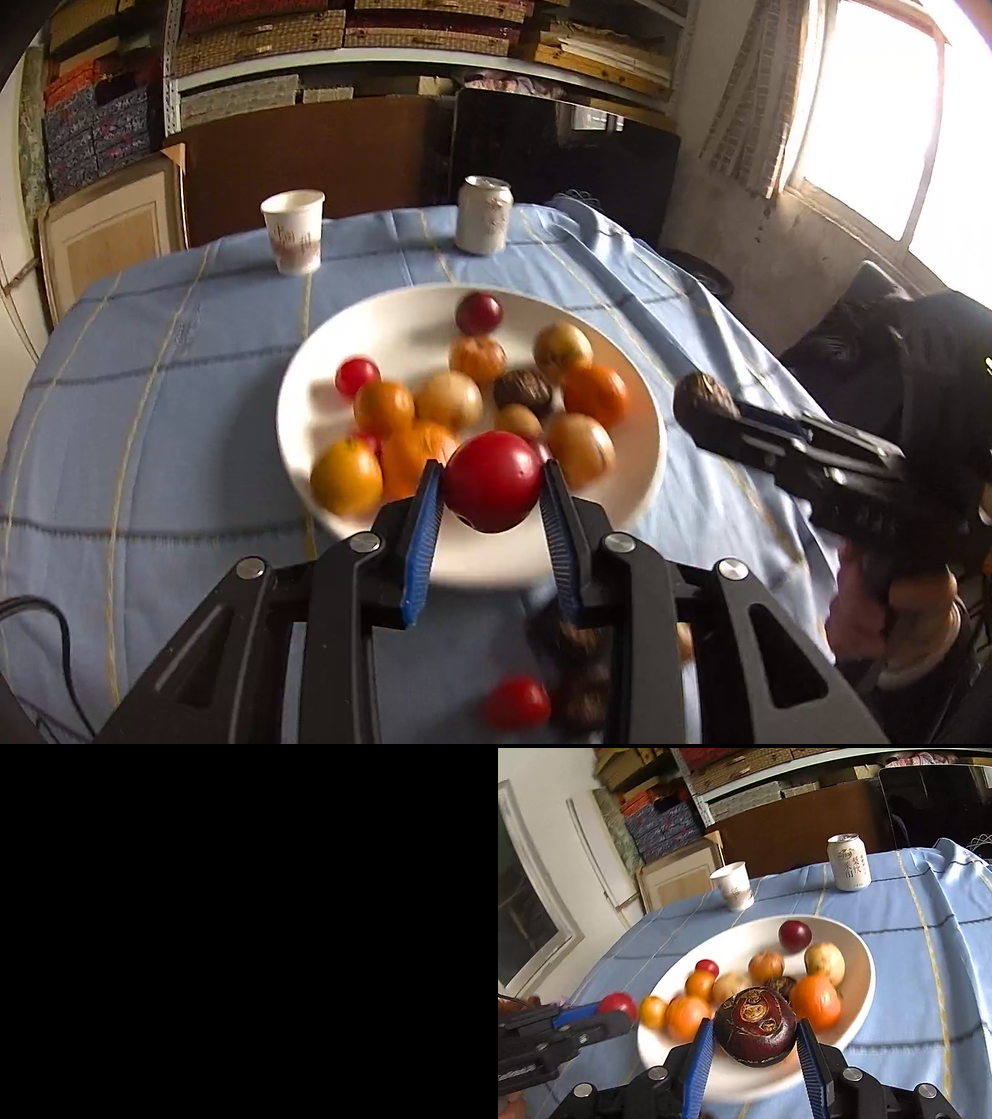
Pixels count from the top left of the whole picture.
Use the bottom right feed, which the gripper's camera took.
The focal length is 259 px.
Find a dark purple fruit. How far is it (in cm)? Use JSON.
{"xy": [756, 1027], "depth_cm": 11.2}
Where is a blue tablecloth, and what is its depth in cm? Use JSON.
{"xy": [965, 976], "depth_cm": 18.4}
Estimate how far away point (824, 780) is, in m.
1.037
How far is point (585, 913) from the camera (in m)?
1.258
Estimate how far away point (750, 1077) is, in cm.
19.9
